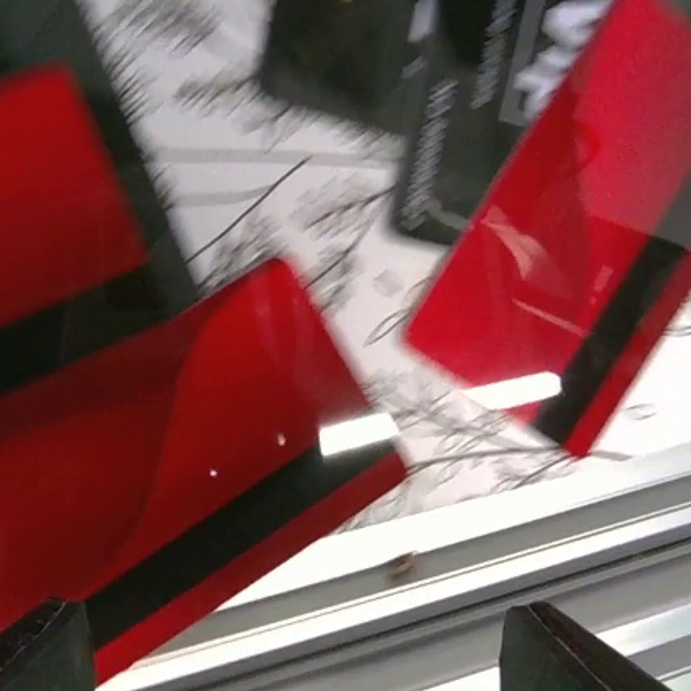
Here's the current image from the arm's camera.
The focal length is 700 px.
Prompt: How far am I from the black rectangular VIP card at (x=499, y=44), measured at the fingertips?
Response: About 11.4 centimetres from the black rectangular VIP card at (x=499, y=44).

